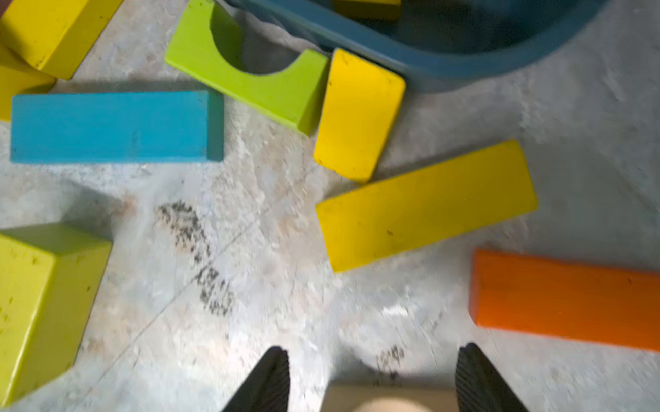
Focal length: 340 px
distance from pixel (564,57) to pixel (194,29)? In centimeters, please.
roughly 16.3 cm
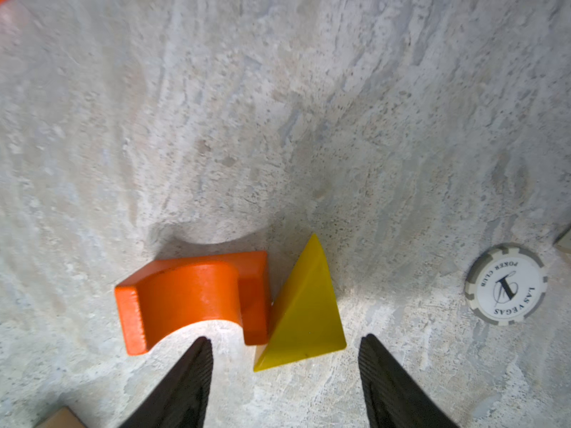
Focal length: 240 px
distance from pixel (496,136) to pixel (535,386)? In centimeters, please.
roughly 13.5 cm
